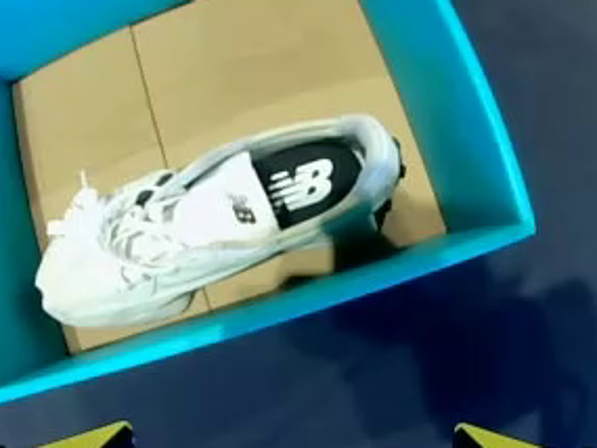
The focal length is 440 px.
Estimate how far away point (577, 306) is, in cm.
36.0
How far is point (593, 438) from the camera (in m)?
0.363
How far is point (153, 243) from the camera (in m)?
0.274
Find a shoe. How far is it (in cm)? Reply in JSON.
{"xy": [128, 258], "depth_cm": 27.5}
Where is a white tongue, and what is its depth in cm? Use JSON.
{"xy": [227, 208], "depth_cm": 26.3}
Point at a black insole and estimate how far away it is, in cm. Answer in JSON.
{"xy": [304, 176], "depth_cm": 31.4}
